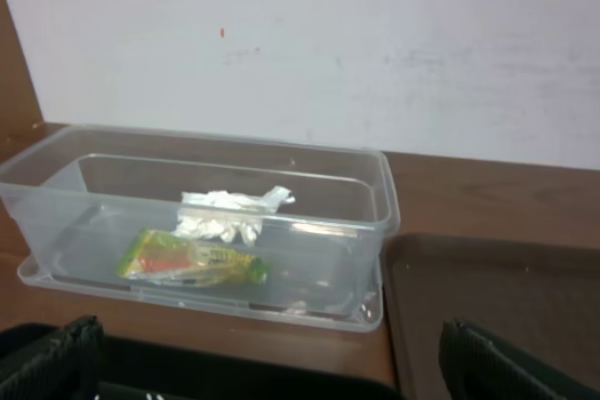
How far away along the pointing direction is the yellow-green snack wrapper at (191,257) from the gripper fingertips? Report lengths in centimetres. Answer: About 17.7 centimetres, forward only.
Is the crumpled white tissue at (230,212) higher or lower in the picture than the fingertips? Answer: The crumpled white tissue at (230,212) is higher in the picture.
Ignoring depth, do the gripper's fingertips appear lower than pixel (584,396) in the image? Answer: No.
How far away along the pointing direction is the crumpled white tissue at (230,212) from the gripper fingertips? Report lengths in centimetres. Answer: About 16.0 centimetres, forward only.
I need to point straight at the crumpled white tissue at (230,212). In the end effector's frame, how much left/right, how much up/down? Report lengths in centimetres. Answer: To center the crumpled white tissue at (230,212) on the tool axis, the gripper moves 2.9 centimetres left and 4.5 centimetres down.
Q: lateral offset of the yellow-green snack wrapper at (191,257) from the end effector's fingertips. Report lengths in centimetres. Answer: Roughly 6.4 centimetres left for the yellow-green snack wrapper at (191,257).
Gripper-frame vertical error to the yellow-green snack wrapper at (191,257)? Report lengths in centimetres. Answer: The up/down move of the end effector in its own frame that lines it up with the yellow-green snack wrapper at (191,257) is 9.5 centimetres down.
